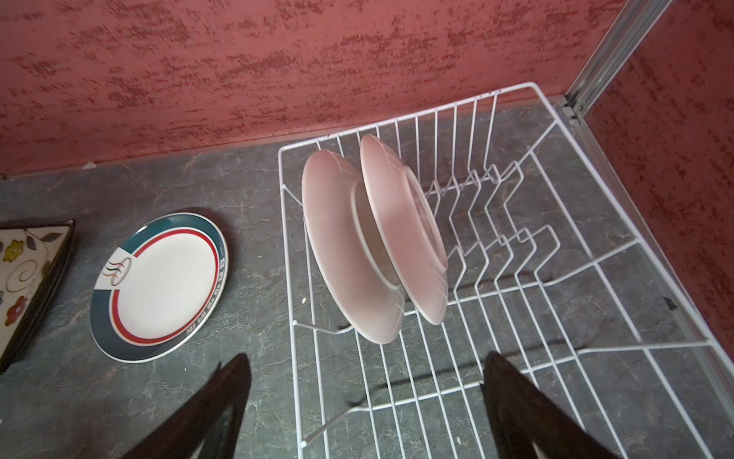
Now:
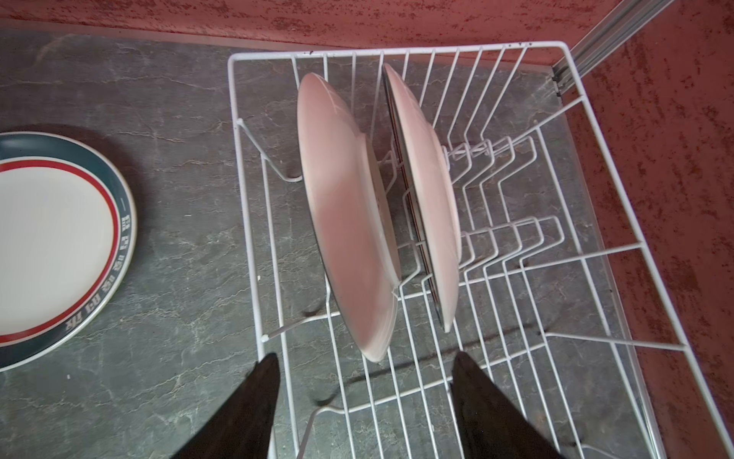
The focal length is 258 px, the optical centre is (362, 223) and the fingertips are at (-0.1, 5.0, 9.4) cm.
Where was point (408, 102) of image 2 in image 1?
[382, 157]
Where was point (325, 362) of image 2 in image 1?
[356, 368]
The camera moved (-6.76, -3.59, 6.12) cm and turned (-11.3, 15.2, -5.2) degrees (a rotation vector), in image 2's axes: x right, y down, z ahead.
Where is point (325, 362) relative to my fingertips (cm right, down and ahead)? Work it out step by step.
Same point in image 1: (356, 368)
Lens distortion: small
Corrected for the turn = (356, 368) rotated by (11.3, -15.2, 5.2) degrees = (278, 308)
Shift in y = 308 − 362 = -54 px
Pixels from centre = 308 − 223 = 85 px
Depth = (focal length × move down − pixels from centre × move ahead) / shift = (258 × (-3.59) − 85 × 6.12) / (-54) = (-926.22 − 520.2) / (-54) = -1446.42 / (-54) = 26.8 cm
Right of the camera ≈ -3.8 cm
Down from the camera ≈ 13.5 cm
Offset = (right, down, depth) − fingertips = (-3.8, 13.5, 26.8) − (-0.1, 5.0, 9.4) = (-3.7, 8.5, 17.4) cm
Is that point where the fingertips would close? no
